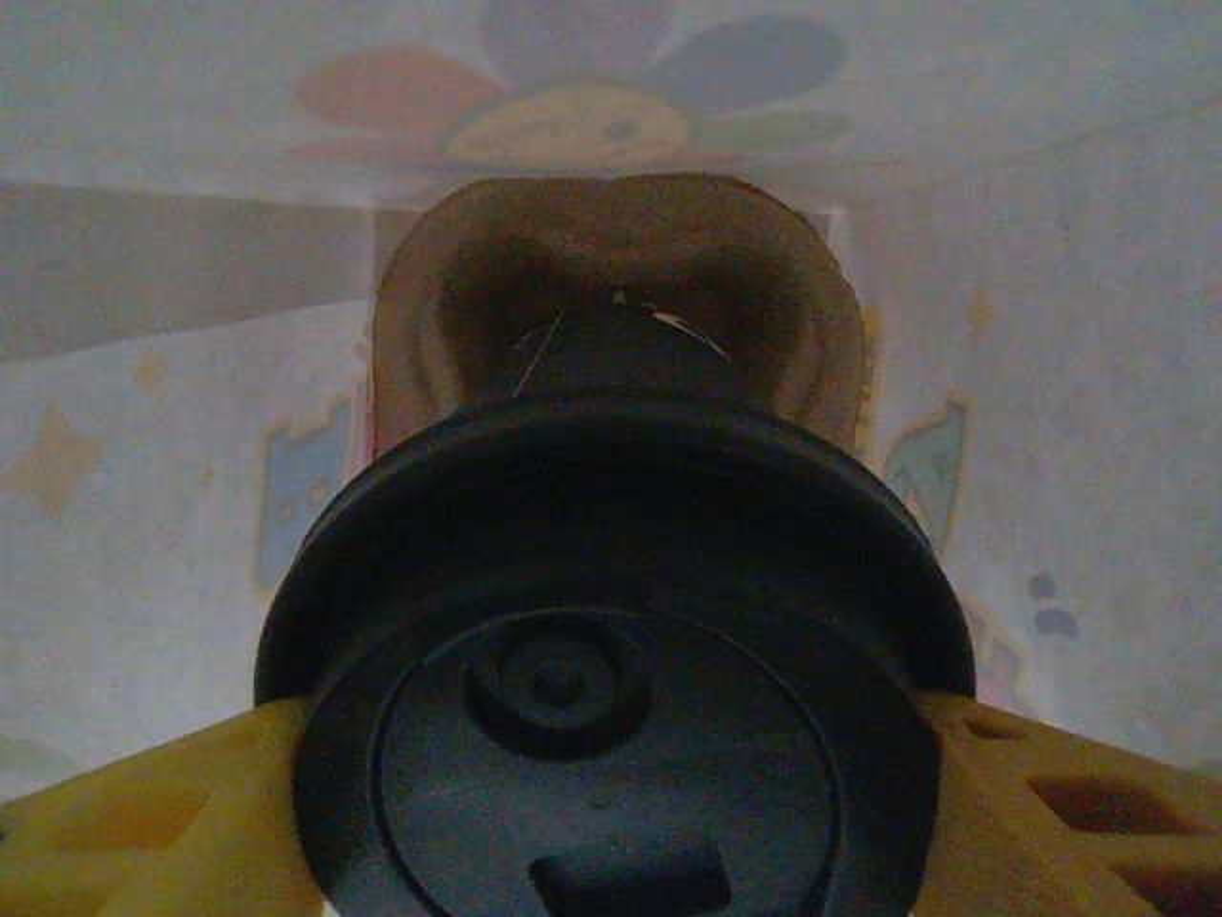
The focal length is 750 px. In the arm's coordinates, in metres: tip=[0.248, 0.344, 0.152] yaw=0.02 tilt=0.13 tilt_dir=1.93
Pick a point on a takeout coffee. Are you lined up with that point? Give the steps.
Takeout coffee: at (611, 652)
Spot straight below the gripper: (614, 744)
Gap right in the picture ~ 0.000 m
Gap up in the picture ~ 0.022 m
Picture right, in the arm's axes = (cos(yaw), sin(yaw)) = (cos(0.02), sin(0.02)) = (1.000, 0.020)
Picture up, in the arm's axes = (-sin(yaw), cos(yaw)) = (-0.020, 1.000)
Move = gap right * picture right + gap up * picture up = 0.000 * (1.000, 0.020) + 0.022 * (-0.020, 1.000) = (0.000, 0.022) m
Target = tip + move = (0.248, 0.344) + (0.000, 0.022) = (0.248, 0.366) m
Length of the move = sqrt(0.000**2 + 0.022**2) = 0.022 m
Lined up (within 0.02 m)? 0.022 >= 0.02, so no
